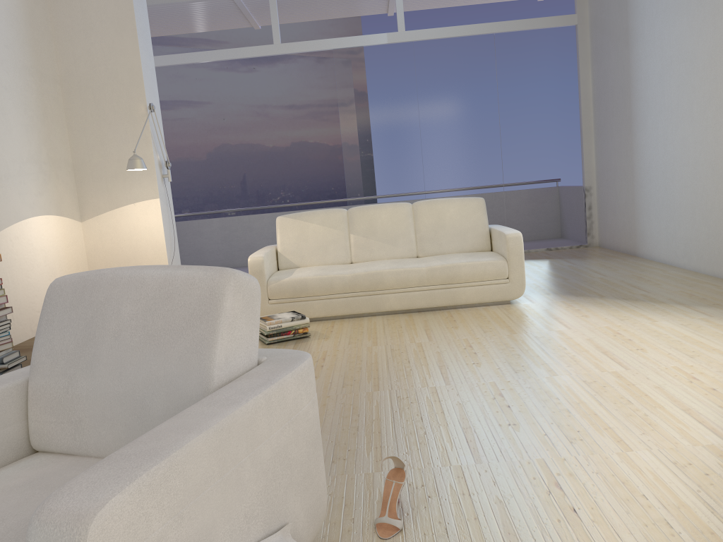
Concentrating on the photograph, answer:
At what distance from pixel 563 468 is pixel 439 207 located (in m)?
3.56

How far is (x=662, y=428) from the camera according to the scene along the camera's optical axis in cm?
239

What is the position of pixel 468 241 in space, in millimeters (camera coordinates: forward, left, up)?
(5408, -924, 253)

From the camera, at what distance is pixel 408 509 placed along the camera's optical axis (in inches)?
77.6

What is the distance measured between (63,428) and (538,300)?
3999 millimetres

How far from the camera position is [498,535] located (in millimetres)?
1787

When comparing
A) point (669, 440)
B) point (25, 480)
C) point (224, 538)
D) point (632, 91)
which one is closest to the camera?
point (224, 538)

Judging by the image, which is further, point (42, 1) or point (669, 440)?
point (42, 1)

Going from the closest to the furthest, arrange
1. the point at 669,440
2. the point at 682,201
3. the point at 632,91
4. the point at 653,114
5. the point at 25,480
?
the point at 25,480 → the point at 669,440 → the point at 682,201 → the point at 653,114 → the point at 632,91

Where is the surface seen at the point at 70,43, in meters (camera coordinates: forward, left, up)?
(5.26, 2.45, 1.91)

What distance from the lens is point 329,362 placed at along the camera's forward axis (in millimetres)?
3754

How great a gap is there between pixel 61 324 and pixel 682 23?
566 cm

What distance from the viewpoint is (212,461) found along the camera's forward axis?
1.23 m

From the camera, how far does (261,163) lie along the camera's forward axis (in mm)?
13235

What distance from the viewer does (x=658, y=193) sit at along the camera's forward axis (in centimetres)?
618

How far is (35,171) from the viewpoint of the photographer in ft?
15.7

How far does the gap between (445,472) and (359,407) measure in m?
0.80

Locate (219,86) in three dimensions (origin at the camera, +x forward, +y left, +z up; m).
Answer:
(12.56, 2.85, 3.70)

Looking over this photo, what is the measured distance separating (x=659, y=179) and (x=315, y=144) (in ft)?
29.8

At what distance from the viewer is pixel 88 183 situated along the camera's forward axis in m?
5.41

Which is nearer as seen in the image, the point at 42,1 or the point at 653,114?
the point at 42,1

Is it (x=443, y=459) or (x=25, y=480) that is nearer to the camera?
(x=25, y=480)

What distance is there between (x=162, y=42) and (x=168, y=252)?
8.24m
